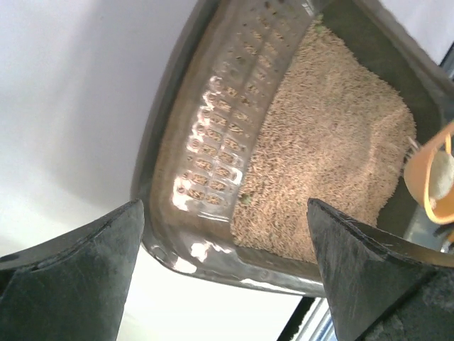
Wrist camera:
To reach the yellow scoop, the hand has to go right.
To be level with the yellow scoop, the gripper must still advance 0.8 inches.
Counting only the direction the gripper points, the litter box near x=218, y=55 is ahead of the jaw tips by 3.1 inches.
